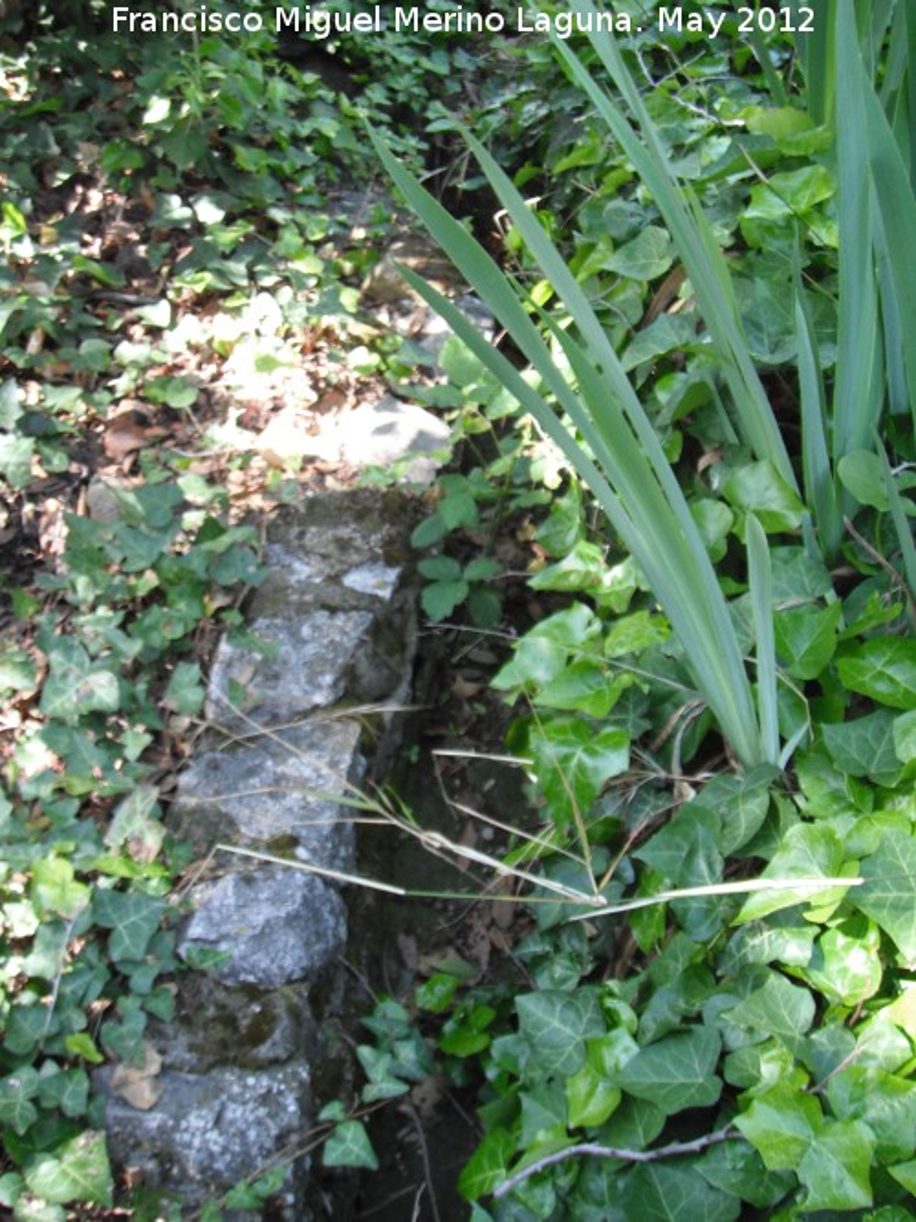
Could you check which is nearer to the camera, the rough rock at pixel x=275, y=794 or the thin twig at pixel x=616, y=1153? the thin twig
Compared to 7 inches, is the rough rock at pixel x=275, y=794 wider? no
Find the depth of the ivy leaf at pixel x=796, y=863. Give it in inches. 43.7 inches
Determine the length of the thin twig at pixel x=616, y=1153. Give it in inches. 6.7 inches
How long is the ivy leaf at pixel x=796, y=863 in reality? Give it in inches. 3.4 inches
